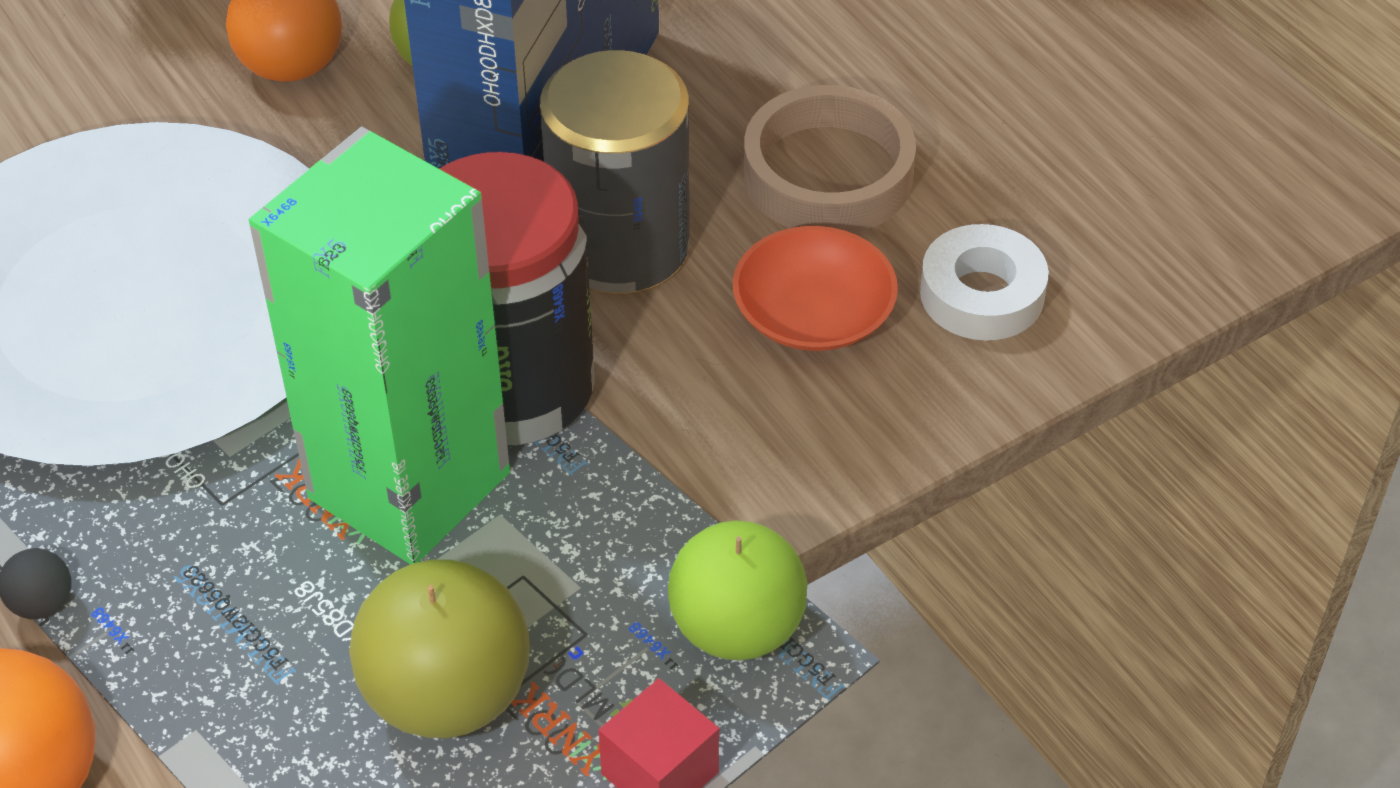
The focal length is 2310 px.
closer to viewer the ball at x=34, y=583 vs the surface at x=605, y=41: the ball at x=34, y=583
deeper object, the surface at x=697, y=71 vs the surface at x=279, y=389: the surface at x=697, y=71
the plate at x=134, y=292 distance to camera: 47.4 inches
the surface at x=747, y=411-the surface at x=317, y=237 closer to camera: the surface at x=317, y=237
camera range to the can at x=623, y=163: 44.7 inches
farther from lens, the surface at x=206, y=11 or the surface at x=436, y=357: the surface at x=206, y=11
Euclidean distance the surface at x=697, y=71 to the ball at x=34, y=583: 19.2 inches
